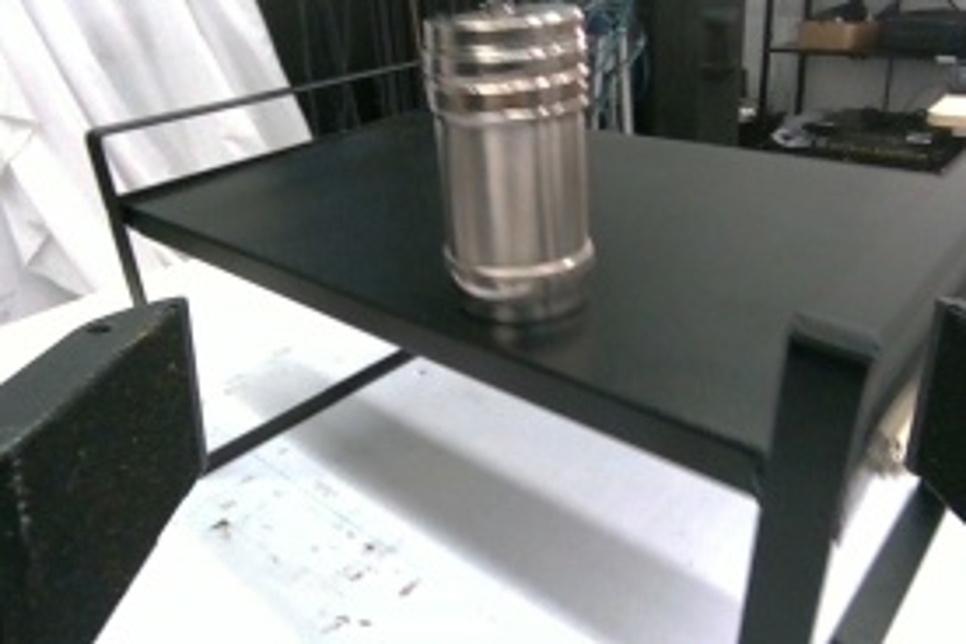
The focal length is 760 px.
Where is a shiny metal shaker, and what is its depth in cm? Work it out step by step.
Position in the image: (505, 50)
Opposite edges: (444, 168), (587, 156)
Size in the image = √((587 − 444)² + (168 − 156)²) = 144 px
Physical size ≈ 3.7 cm
Depth = focal length × physical size ÷ size in the image = 760 × 3.7 ÷ 144 = 19.5 cm
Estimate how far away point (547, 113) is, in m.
0.19
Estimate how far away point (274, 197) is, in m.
0.34
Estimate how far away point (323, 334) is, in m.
0.53
